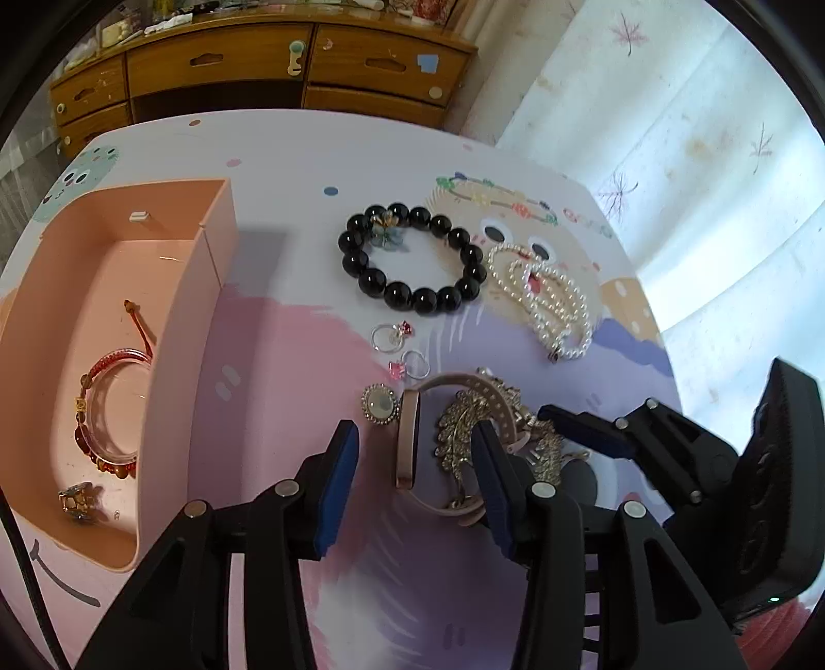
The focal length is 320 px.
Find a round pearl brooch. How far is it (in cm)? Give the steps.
Location: (380, 405)
Edges: (381, 383), (381, 424)
Size in pixels = 424 - 383 = 41 px
Physical size ~ 2.0 cm
Distance = focal length * physical size / size in pixels = 320 * 2.0 / 41 = 15.6 cm
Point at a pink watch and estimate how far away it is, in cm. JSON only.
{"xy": [408, 444], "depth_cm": 13.7}
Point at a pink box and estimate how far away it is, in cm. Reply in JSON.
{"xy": [181, 361], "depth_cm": 10.7}
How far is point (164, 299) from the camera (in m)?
0.135
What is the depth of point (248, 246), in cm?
16.7
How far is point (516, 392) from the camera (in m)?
0.172
